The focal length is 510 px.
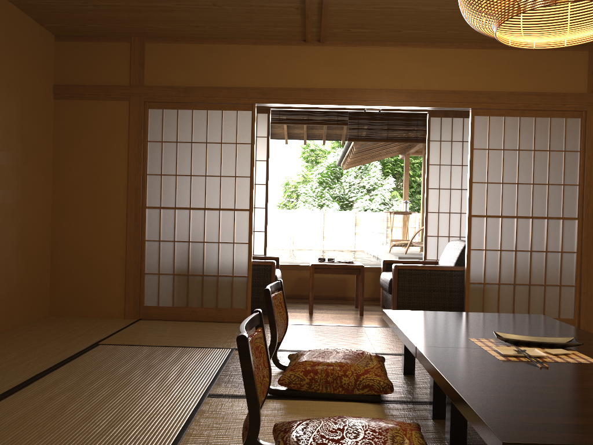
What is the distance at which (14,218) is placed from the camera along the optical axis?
4.01m

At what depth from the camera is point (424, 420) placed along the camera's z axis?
7.66 feet

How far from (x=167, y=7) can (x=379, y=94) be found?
6.16ft

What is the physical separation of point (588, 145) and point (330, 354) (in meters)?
3.19

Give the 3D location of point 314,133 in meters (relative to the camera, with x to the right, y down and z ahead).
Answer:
(0.28, -1.50, 7.77)

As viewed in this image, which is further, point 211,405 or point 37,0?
point 37,0

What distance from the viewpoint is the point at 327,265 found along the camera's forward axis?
509 centimetres

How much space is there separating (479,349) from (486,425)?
35.5 inches

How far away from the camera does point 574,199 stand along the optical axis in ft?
25.5

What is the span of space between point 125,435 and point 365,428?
3.23 ft

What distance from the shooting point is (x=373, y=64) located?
177 inches

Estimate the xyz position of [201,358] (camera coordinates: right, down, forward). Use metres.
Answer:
(-0.61, 0.81, 3.30)

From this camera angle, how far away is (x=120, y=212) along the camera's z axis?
457cm

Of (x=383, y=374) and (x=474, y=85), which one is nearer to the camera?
(x=383, y=374)

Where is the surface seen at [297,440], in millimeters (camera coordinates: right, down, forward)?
(3, 696, 1720)

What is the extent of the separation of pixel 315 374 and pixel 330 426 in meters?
0.76

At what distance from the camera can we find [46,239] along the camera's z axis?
4504mm

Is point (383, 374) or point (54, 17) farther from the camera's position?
point (54, 17)

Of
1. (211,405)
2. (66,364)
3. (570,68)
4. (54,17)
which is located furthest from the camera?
(570,68)

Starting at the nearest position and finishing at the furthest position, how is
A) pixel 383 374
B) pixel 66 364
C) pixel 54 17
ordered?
pixel 383 374
pixel 66 364
pixel 54 17

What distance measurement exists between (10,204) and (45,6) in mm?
1541

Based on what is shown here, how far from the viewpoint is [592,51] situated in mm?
4449

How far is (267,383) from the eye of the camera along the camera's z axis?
1897 mm
